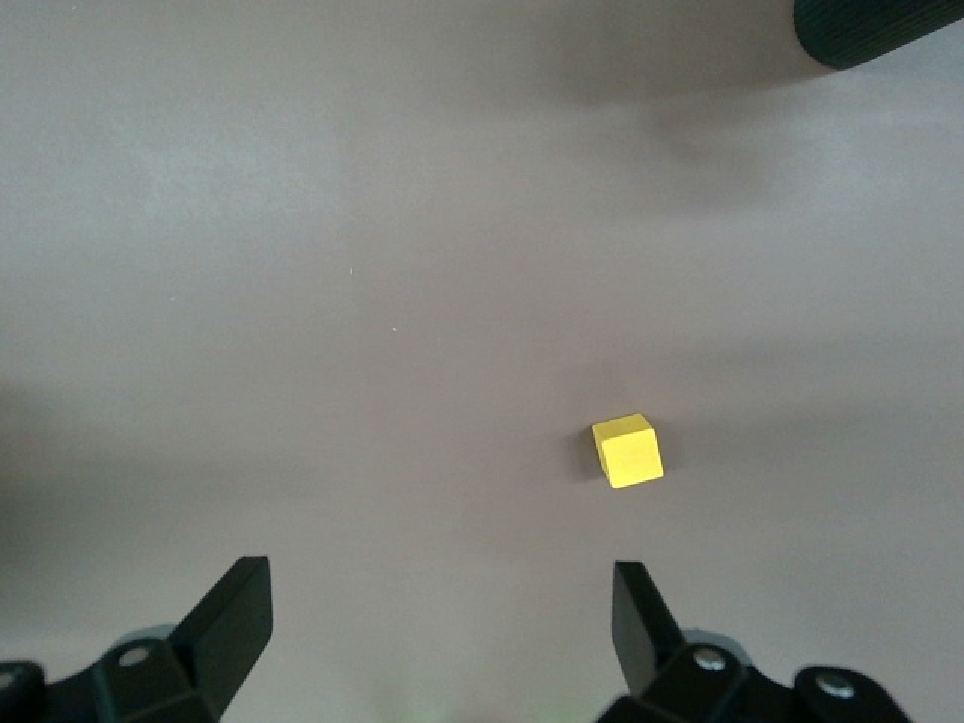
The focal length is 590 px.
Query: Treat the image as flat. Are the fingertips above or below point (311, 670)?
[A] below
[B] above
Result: B
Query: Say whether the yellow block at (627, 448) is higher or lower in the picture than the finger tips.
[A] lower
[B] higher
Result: B
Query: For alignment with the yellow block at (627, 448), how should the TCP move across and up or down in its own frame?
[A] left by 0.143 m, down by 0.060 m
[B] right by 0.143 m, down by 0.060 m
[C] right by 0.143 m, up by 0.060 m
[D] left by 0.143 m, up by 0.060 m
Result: B
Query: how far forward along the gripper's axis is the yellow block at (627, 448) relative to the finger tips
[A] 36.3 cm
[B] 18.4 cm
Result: A
